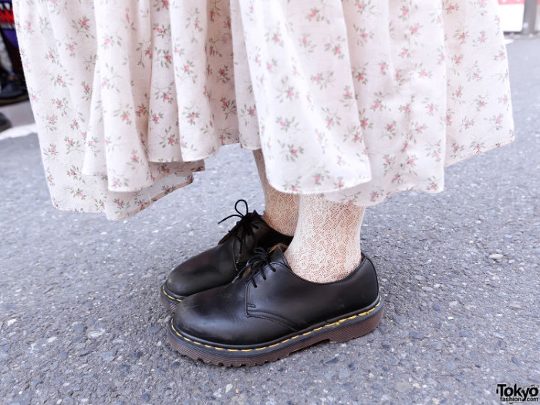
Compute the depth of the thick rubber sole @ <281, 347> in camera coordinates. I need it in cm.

93.1 centimeters.

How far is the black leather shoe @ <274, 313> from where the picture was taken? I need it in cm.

93.0 centimeters.

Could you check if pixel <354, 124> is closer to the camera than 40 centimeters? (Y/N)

N.

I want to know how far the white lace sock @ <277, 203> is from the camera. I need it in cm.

105.8 centimeters.

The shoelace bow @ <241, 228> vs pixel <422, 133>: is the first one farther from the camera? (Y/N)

Y.

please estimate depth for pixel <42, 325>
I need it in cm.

104.1 centimeters.

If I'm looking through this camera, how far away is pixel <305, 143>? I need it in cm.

78.7 centimeters.

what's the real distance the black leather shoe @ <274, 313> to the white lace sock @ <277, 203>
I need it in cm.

18.5 centimeters.

